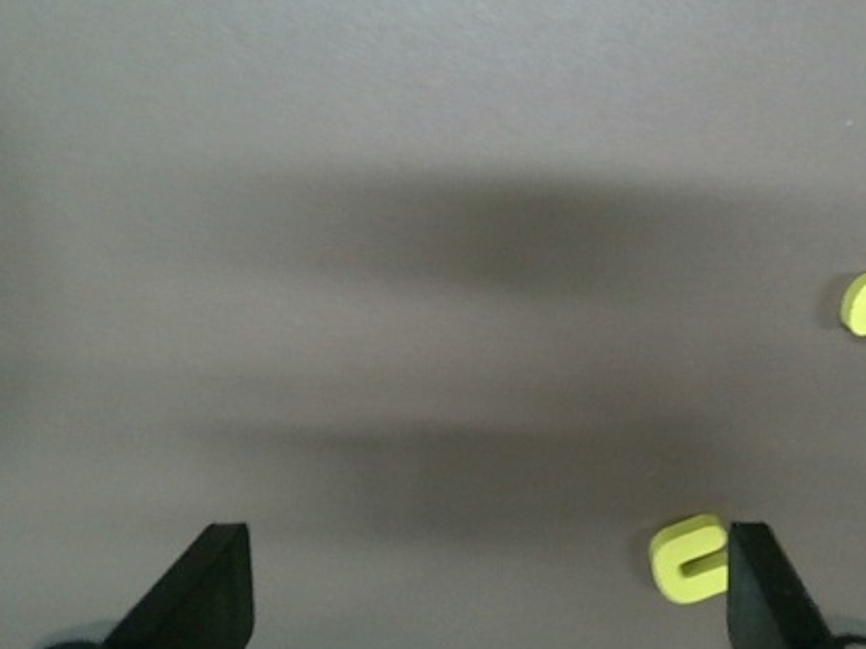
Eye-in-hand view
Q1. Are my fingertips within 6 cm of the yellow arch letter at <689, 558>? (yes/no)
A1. No.

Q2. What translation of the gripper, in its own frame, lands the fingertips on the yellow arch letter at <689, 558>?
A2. 5.5 cm right, then 4.3 cm down, then 7.7 cm forward.

